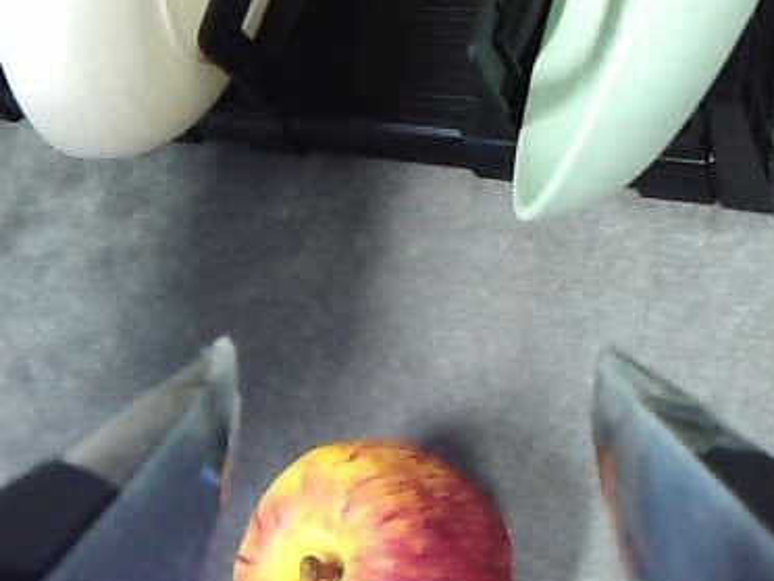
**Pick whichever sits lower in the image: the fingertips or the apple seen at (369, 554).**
The apple seen at (369, 554).

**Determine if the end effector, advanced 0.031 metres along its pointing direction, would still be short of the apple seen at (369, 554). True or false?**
True.

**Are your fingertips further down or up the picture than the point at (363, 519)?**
Up.

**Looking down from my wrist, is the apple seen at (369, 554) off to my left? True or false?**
True.

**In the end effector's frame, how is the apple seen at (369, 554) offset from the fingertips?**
0.011 metres left / 0.096 metres down / 0.070 metres forward.

